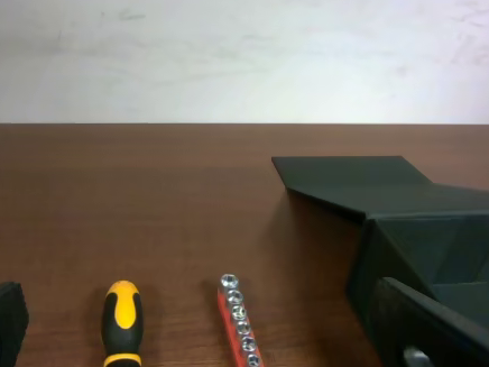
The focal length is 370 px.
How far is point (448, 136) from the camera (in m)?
0.640
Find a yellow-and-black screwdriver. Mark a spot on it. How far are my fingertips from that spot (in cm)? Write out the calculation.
Where the fingertips would meet: pixel (198, 299), depth ~ 9.5 cm
Yellow-and-black screwdriver: pixel (121, 331), depth ~ 25.2 cm
Forward = object depth - fingertip depth = 25.2 - 9.5 = 15.7 cm
Right of the fingertips ~ -5.5 cm
Down from the fingertips ~ 7.8 cm
Total distance = sqrt(forward**2 + right**2 + down**2) = sqrt(15.7**2 + (-5.5)**2 + 7.8**2) = 18.4 cm
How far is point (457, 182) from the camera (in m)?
0.508
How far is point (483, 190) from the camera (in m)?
0.483
